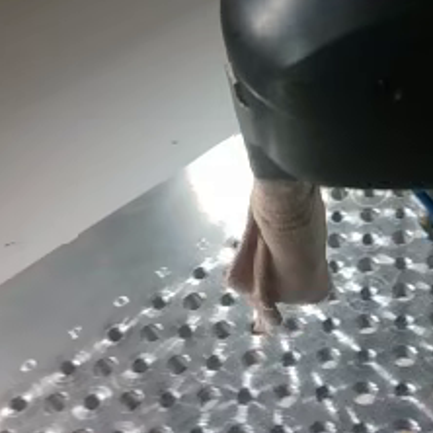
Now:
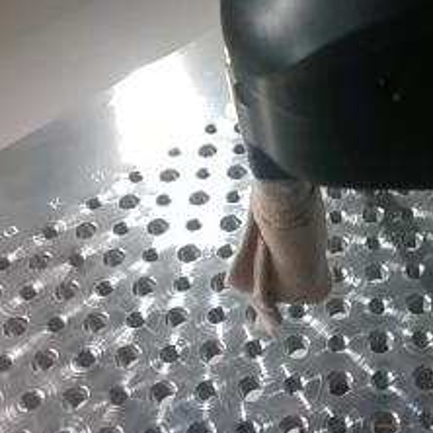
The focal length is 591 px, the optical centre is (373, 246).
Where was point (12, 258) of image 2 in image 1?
[124, 329]
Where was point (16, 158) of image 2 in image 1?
[121, 226]
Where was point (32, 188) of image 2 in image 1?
[138, 257]
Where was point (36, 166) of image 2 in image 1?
[140, 234]
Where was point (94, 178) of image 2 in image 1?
[199, 246]
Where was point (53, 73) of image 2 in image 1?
[150, 138]
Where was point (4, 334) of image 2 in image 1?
[122, 409]
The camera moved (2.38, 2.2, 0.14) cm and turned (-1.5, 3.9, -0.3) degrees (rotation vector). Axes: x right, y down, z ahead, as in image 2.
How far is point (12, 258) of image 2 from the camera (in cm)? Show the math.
Same point in image 1: (124, 329)
Lens distortion: small
Without the rotation = (124, 329) rotated by (1.5, -3.9, 0.3) degrees = (76, 314)
Disparity in x = 76 − 12 = 64 px
Pixels from centre = 76 − 373 = -297 px
Depth = (focal length × move right − pixels from centre × move ahead) / disparity = (591 × 2.38 − (-297) × 0.14) / 64 = (1406.58 − (-41.58)) / 64 = 1448.16 / 64 = 22.6 cm
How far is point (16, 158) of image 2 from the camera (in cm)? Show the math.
Same point in image 1: (121, 226)
Lens distortion: small
Without the rotation = (121, 226) rotated by (1.5, -3.9, 0.3) degrees = (72, 208)
Disparity in x = 72 − 16 = 56 px
Pixels from centre = 72 − 373 = -301 px
Depth = (focal length × move right − pixels from centre × move ahead) / disparity = (591 × 2.38 − (-301) × 0.14) / 56 = (1406.58 − (-42.14)) / 56 = 1448.72 / 56 = 25.9 cm
